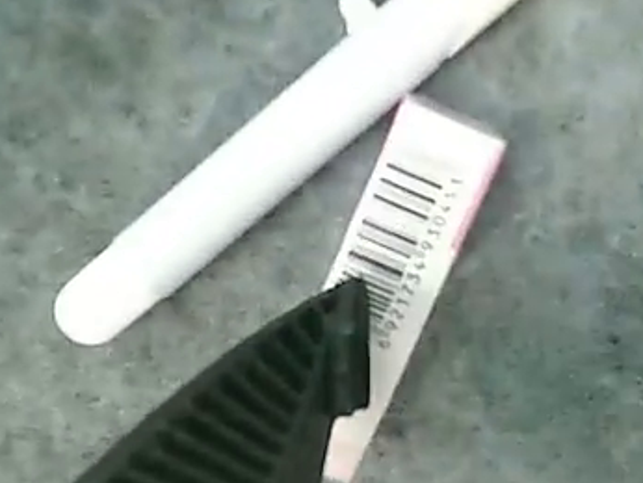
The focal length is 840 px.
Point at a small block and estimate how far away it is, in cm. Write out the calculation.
Location: (406, 236)
Edge pixels: (329, 267), (430, 313)
Apparent size = √((430 − 329)² + (313 − 267)²) = 111 px
Physical size ≈ 1.6 cm
Distance = focal length × physical size ÷ apparent size = 840 × 1.6 ÷ 111 = 12.1 cm
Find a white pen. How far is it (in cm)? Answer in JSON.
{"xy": [441, 30], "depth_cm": 11.8}
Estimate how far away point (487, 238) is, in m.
0.135
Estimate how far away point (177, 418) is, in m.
0.096
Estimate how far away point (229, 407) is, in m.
0.099
